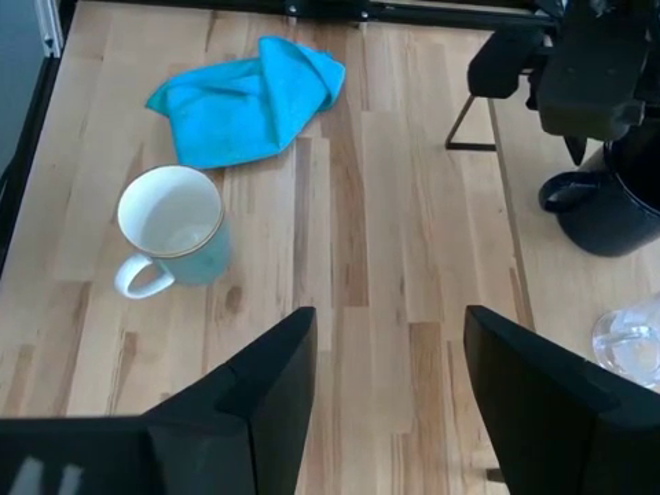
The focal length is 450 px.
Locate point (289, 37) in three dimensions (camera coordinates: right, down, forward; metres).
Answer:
(-0.060, -0.317, 0.674)

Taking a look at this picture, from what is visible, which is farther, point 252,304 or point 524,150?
point 252,304

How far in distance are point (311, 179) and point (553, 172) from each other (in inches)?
11.39

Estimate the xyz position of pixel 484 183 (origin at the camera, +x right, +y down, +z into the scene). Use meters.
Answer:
(0.213, -0.088, 0.600)

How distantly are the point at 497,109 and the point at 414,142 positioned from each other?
169mm

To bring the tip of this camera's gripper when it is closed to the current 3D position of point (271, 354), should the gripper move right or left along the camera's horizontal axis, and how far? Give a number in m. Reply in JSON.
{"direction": "left", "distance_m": 0.027}

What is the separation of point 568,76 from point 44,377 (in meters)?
0.54

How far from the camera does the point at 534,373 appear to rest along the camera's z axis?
70mm

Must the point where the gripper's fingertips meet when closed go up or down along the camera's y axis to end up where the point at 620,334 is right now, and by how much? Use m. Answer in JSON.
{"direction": "down", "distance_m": 0.057}

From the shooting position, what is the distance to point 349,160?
1.960ft

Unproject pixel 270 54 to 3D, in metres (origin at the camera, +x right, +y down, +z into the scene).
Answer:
(-0.080, -0.261, 0.605)

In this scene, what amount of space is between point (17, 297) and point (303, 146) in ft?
1.22

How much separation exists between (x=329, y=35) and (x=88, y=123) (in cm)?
36.4

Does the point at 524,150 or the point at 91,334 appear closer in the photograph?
the point at 524,150

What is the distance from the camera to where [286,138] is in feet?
1.90

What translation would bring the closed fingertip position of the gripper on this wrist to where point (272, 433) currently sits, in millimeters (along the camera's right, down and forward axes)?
(-25, 10, -39)

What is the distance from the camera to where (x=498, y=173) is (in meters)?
0.61

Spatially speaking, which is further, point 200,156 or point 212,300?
point 200,156

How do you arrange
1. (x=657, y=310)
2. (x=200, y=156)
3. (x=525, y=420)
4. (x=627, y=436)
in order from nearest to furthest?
(x=627, y=436) < (x=525, y=420) < (x=657, y=310) < (x=200, y=156)

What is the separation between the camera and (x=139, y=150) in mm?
578

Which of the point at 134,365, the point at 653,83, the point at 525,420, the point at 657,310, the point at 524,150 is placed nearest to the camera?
the point at 525,420

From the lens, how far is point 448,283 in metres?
0.54

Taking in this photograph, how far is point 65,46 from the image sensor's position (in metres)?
0.64

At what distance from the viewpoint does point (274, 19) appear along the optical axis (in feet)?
2.25

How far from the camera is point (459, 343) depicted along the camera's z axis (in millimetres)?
511

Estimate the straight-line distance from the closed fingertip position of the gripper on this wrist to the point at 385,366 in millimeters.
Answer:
407

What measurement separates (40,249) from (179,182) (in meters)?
0.21
